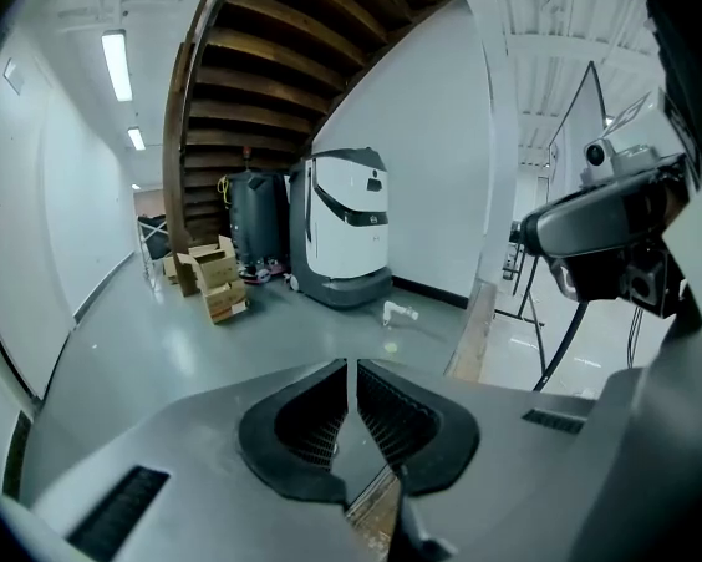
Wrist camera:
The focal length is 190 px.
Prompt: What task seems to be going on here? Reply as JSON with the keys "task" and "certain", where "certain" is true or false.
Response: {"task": "approaching the small white object on the floor, perhaps to pick it up", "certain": false}

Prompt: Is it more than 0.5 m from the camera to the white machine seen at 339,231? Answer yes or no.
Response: Yes.

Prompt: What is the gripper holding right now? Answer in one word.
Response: Nothing

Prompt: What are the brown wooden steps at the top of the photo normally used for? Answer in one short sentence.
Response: They are used for walking up or down between floors.

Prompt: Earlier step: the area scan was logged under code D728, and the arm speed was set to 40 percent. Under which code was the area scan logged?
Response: Code D728

